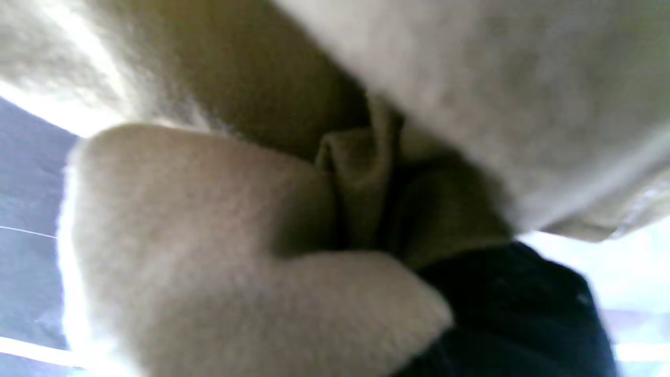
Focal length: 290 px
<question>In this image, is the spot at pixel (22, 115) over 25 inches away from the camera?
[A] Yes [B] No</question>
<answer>[B] No</answer>
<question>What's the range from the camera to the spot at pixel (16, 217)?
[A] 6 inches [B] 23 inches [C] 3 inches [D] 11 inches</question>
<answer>[D] 11 inches</answer>
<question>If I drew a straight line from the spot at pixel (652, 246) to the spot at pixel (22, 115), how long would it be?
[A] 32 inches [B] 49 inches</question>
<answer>[A] 32 inches</answer>
